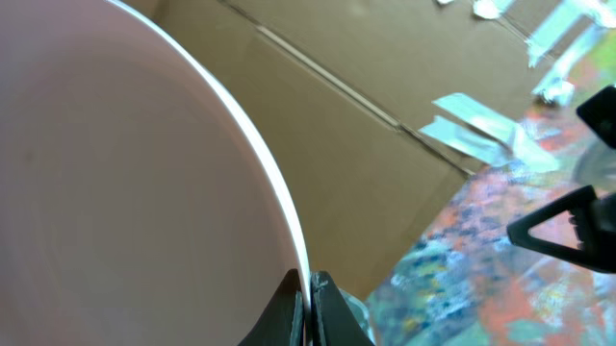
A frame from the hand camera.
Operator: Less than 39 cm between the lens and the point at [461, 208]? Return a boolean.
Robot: false
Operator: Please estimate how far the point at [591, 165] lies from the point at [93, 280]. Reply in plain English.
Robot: Going straight from the point at [591, 165] to the point at [93, 280] covers 96.6 cm.
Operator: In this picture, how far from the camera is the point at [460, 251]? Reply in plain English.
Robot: The camera is separated from the point at [460, 251] by 79.1 cm.
